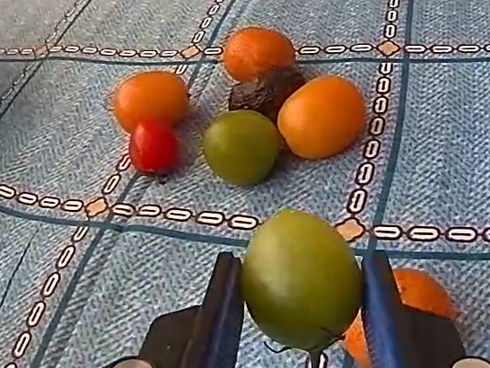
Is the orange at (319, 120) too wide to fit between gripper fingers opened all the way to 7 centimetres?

nope

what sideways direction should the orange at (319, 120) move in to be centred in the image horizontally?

left

